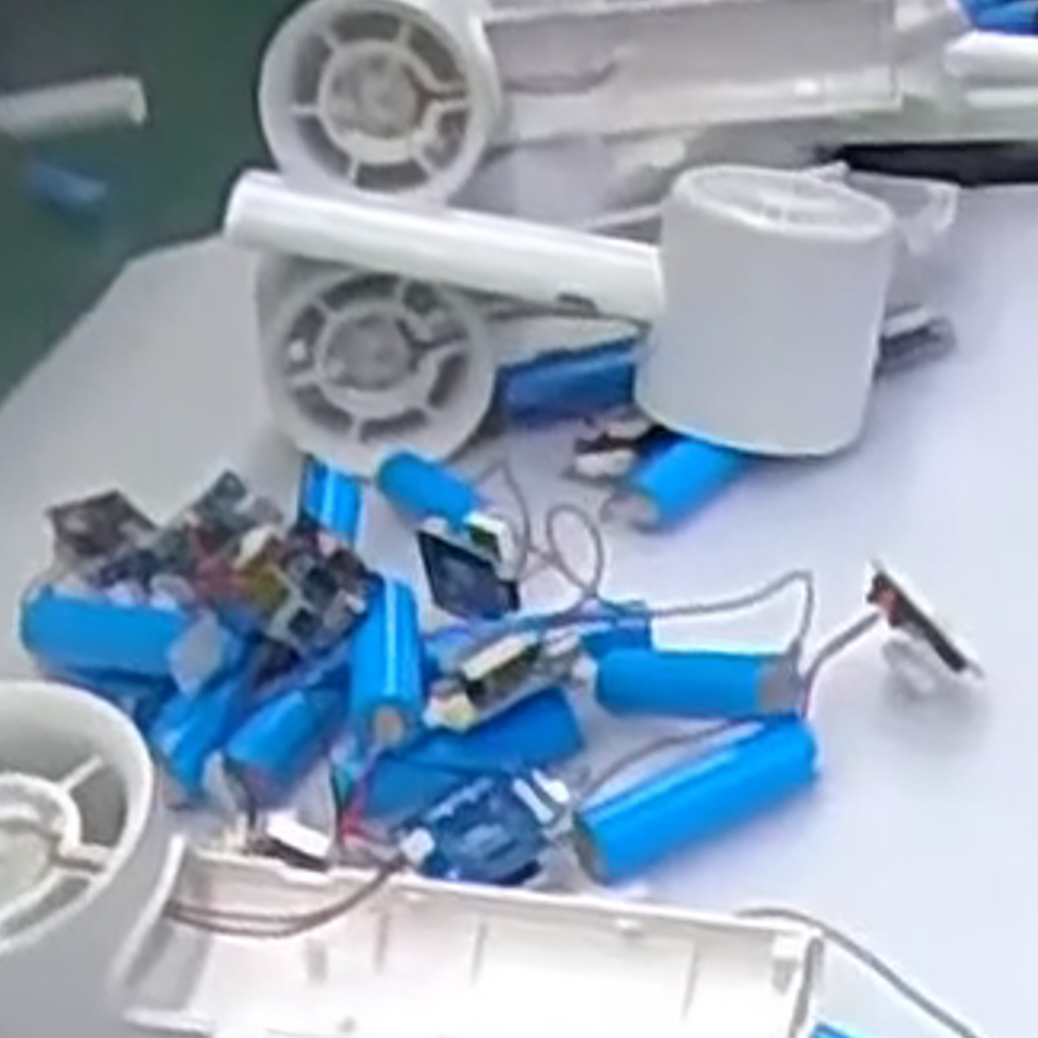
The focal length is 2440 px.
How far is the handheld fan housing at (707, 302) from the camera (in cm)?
58.6
